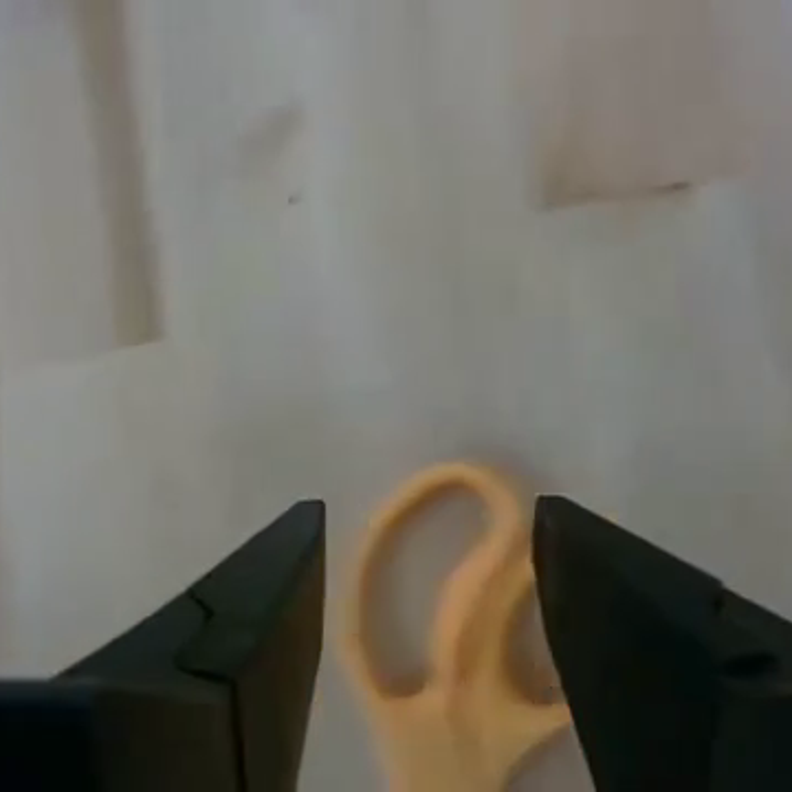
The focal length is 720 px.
* **the orange scissors at (449, 628) sideways correction:** right: 0.3 inches
* **end effector to the orange scissors at (449, 628) axial:** 0.9 inches
